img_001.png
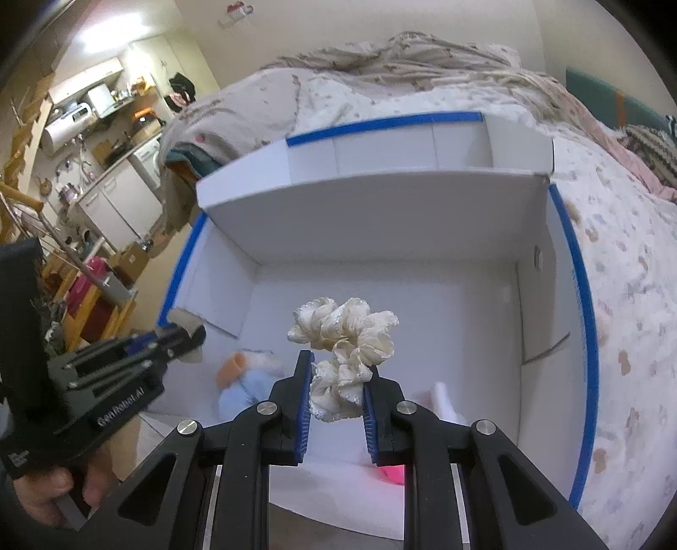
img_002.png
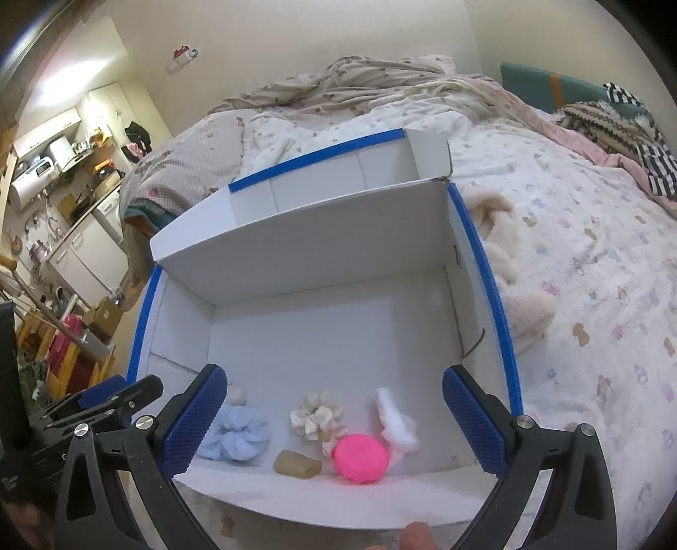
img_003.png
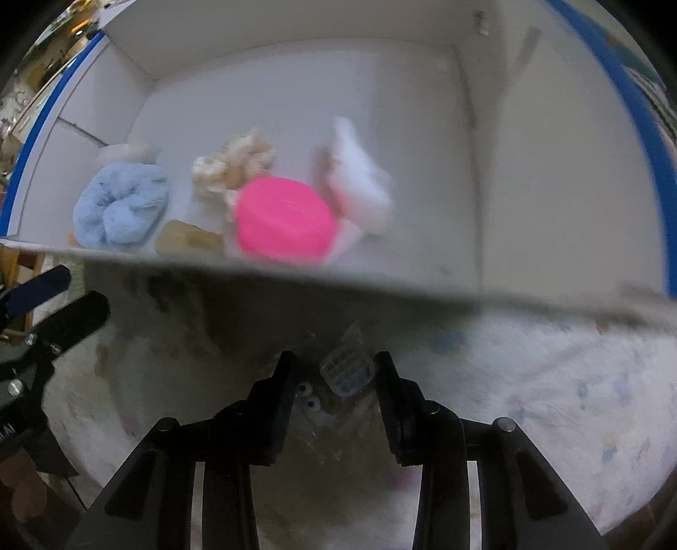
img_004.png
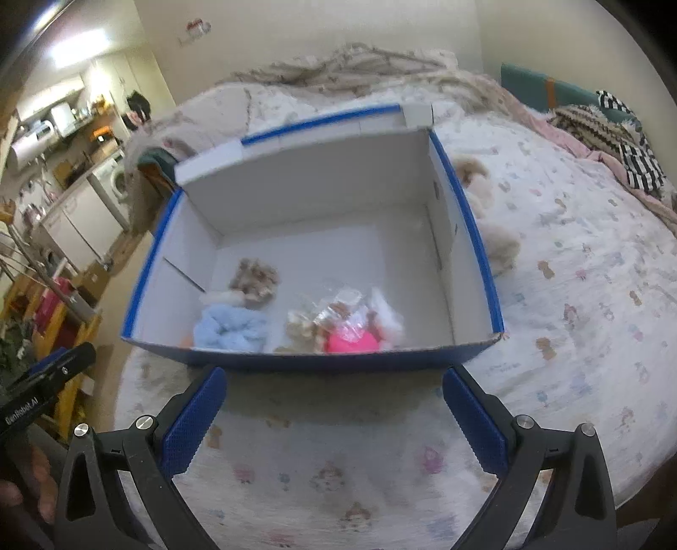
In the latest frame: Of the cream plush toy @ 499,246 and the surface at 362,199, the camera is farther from the surface at 362,199.
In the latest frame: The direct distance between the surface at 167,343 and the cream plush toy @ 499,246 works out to 411 mm.
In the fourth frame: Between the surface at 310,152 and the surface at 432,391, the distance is 286 mm.
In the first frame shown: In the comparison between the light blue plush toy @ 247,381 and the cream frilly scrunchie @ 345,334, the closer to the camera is the cream frilly scrunchie.
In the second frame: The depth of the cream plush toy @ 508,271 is 238 mm.
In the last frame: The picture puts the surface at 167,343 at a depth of 267 mm.
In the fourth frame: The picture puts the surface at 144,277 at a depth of 236 mm.
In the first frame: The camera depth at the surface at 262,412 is 75 mm.
